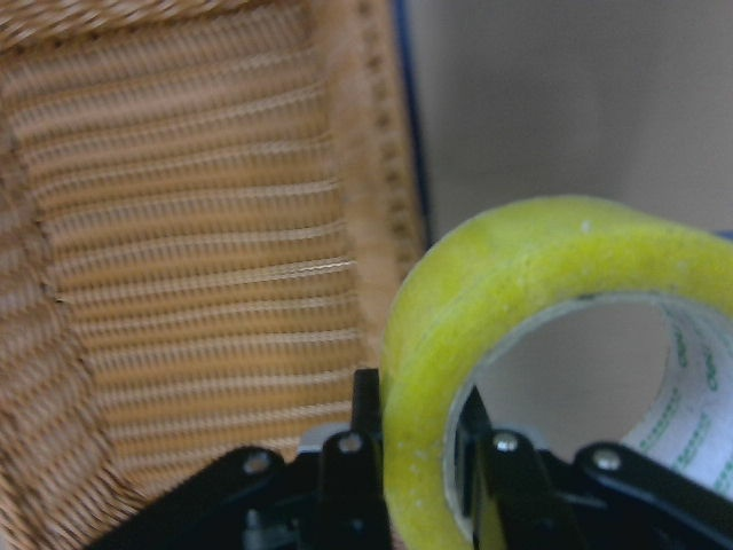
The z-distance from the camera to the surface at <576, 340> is 0.310 m.
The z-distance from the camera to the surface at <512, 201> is 0.289 m.
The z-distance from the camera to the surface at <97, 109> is 0.261 m.
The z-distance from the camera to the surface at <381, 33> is 0.204 m.
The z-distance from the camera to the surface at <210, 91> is 0.261 m.
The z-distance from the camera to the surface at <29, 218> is 0.272 m.
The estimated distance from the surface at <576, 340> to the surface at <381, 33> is 0.203 m.
